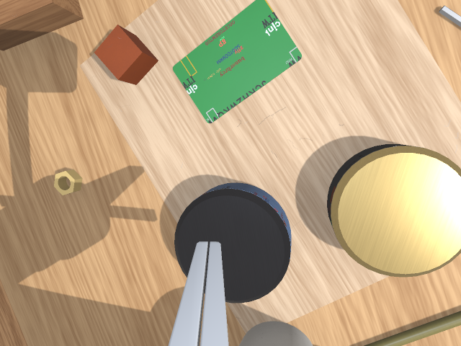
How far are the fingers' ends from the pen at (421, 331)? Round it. approx. 19 cm
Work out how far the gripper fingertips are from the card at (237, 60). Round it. approx. 15 cm
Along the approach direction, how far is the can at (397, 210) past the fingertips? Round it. approx. 5 cm
